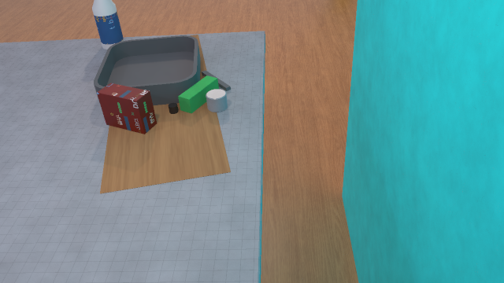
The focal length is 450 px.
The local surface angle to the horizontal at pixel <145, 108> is 90 deg.
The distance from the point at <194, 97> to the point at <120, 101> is 148 mm.
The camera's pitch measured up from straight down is 54 deg.
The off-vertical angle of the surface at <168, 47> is 0 deg.
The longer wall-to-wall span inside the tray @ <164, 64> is 240 mm.
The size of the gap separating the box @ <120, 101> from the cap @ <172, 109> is 42 mm.
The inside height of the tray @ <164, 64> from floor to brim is 40 mm.
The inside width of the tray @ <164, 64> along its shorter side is 203 mm.
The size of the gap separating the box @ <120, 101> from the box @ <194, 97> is 61 mm.
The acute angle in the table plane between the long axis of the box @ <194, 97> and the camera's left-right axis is 59 deg.
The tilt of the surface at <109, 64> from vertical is 2 deg.
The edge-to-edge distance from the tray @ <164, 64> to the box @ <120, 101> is 25 mm.
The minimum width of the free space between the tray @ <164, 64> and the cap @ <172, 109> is 24 mm.
